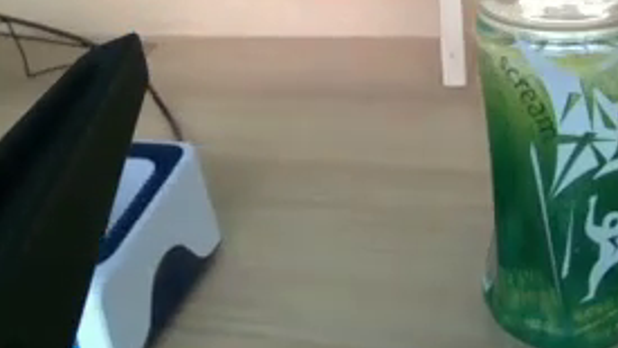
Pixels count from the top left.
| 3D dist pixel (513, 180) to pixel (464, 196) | 17.8cm |
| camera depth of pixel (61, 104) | 10.6cm |
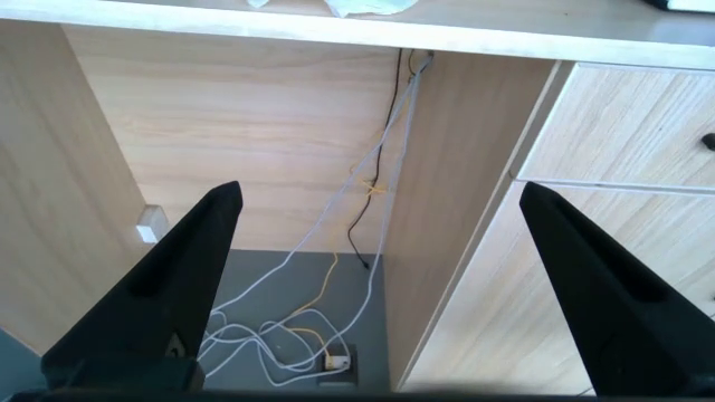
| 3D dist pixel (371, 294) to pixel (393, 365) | 24.6cm |
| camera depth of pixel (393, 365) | 97.1cm |
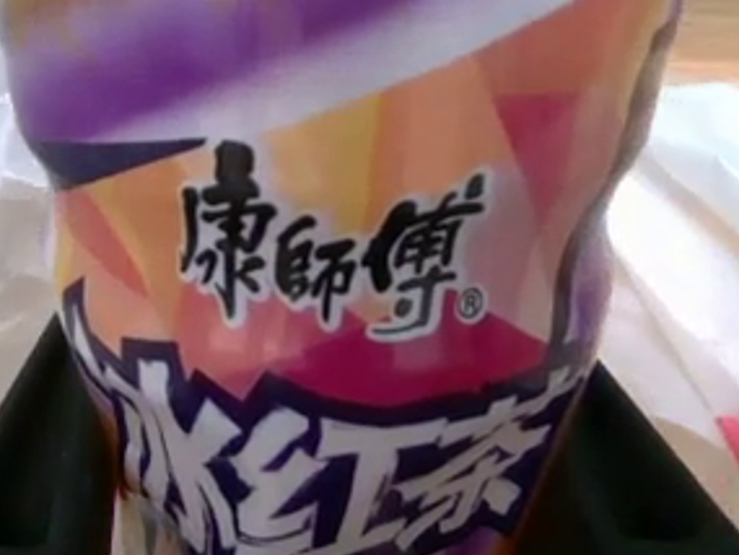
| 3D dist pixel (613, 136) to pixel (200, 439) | 4.2cm |
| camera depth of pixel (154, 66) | 5.9cm |
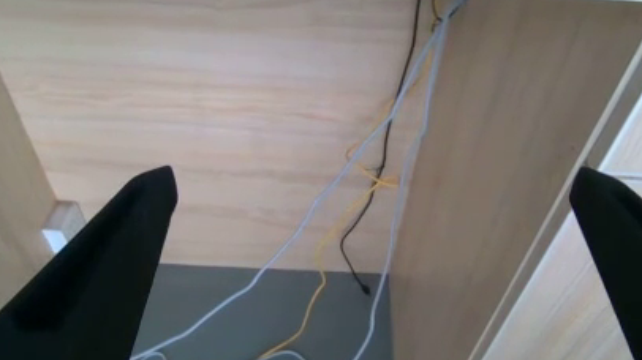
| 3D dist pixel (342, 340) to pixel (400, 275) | 19.9cm |
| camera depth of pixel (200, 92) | 92.4cm |
